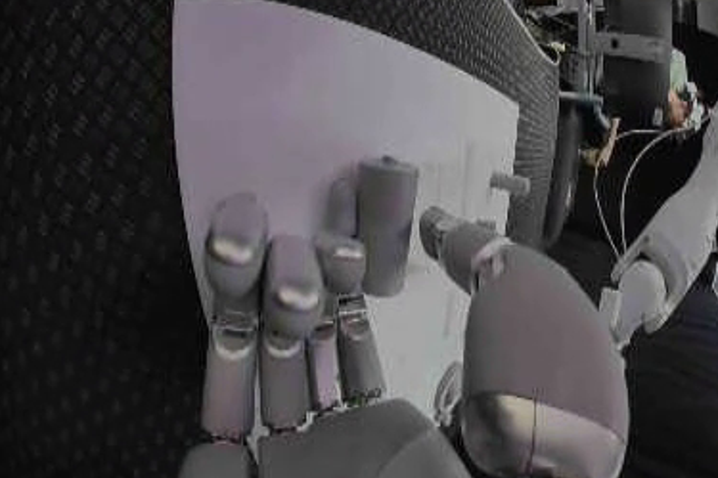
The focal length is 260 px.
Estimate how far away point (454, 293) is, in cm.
27.9
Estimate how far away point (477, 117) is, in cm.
23.5
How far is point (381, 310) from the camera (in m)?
0.192
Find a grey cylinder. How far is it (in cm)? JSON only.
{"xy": [385, 188], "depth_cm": 12.3}
